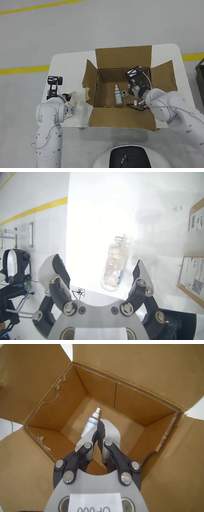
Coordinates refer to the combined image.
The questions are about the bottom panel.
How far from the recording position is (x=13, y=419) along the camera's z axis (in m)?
0.180

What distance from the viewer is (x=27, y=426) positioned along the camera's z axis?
205 millimetres

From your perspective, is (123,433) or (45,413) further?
(123,433)

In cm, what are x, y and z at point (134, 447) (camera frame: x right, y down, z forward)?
(12.9, 7.6, 26.6)

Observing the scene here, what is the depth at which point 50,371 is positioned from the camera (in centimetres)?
18.7

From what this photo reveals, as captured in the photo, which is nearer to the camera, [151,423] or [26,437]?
[26,437]

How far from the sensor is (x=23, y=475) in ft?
0.466

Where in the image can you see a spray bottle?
(90, 423)

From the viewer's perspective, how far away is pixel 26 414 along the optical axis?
19.8 cm

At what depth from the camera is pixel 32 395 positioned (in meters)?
0.187

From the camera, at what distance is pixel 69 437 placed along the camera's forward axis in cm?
33.5

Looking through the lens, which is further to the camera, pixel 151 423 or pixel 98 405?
pixel 98 405

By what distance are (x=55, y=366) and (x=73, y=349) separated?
64 millimetres

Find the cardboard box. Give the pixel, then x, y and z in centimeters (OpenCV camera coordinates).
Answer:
(132, 404), at (9.7, -6.0, 21.5)

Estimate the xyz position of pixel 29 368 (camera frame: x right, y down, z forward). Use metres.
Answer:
(-0.151, -0.127, 0.156)

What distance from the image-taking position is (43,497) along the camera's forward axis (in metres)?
0.128

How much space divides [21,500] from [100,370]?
31.3 cm

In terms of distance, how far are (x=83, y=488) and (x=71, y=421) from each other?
12.71 inches

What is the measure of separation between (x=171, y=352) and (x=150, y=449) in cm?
17.3
